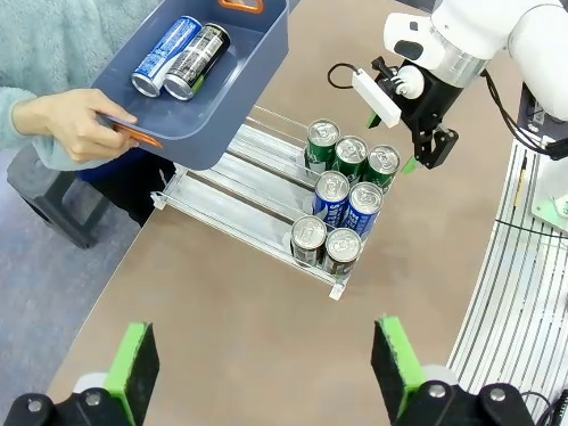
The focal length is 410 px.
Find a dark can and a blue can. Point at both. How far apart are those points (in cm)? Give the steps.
Dark can: pixel (307, 230), depth ≈ 59.0 cm
Blue can: pixel (334, 186), depth ≈ 59.6 cm
Gap across the image ≈ 7.6 cm
Depth gap = 59.6 - 59.0 = 0.6 cm
Total distance = √(gap across the image² + depth gap²) = √(7.6² + 0.6²) = 7.6 cm
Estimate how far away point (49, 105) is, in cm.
47.3
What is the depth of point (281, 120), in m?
0.814
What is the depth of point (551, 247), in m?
0.800
